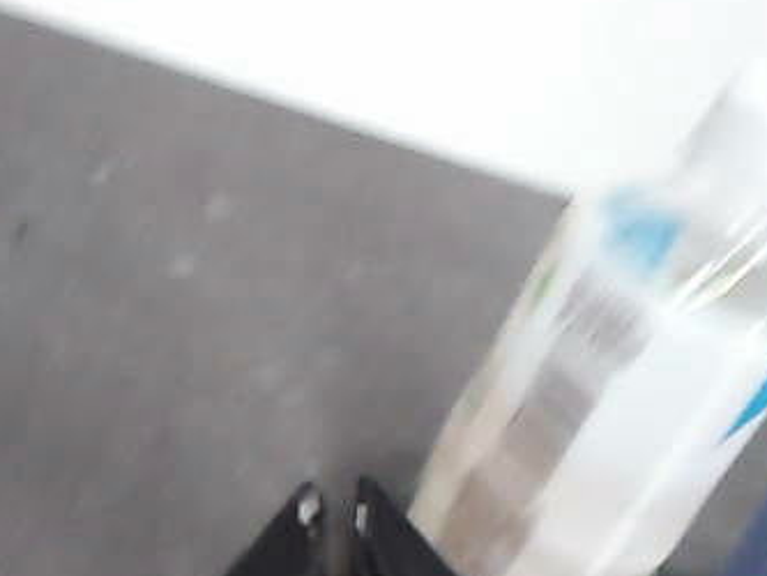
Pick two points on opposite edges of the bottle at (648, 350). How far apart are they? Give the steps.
True size ≈ 6.1 cm
Edges: (533, 269), (756, 426)
Size in pixels = sqrt((756 - 533)^2 + (426 - 269)^2) = 273 px
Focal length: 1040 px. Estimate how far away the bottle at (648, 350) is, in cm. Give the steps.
Distance = focal length * true size / size in pixels = 1040 * 6.1 / 273 = 23.2 cm
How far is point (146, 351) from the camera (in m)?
0.447
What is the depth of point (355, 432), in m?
0.454
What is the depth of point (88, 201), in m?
0.541
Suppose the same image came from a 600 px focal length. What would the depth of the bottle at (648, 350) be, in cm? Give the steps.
Distance = focal length * true size / size in pixels = 600 * 6.1 / 273 = 13.4 cm
